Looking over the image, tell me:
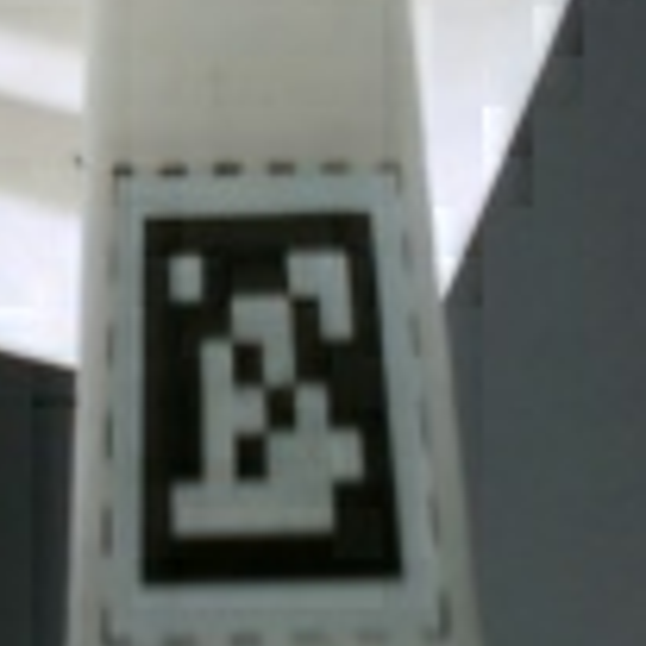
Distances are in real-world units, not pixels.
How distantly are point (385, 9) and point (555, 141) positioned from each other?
0.109 m

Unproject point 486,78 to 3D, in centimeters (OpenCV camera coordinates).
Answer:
(2.2, -1.9, 14.1)

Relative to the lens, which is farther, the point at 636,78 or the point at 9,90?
the point at 636,78

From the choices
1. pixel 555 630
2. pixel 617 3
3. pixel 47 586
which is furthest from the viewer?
pixel 555 630

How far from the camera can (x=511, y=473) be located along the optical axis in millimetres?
236

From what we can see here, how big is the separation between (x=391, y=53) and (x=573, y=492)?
6.56 inches

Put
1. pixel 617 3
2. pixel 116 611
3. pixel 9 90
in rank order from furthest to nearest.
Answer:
1. pixel 617 3
2. pixel 9 90
3. pixel 116 611

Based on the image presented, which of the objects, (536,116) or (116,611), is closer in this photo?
(116,611)

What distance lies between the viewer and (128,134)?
0.081m

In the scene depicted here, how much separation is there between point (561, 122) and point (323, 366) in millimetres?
122

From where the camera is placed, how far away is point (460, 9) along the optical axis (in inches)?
5.35

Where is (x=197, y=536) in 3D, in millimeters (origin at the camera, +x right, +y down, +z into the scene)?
(-9, 9, 72)

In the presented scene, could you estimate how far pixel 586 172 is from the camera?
7.71 inches

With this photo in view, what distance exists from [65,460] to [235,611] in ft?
0.506

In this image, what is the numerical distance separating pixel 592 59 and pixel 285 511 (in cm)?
12.6

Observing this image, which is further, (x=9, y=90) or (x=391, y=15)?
(x=9, y=90)

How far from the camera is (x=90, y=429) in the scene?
7.3cm

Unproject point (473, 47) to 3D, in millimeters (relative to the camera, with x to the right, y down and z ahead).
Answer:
(20, -21, 139)

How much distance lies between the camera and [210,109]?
83 millimetres

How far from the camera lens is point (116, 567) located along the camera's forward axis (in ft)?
0.231

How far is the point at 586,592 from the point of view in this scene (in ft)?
0.858

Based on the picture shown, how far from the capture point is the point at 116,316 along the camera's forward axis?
2.99 inches

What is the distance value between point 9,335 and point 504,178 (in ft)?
0.311
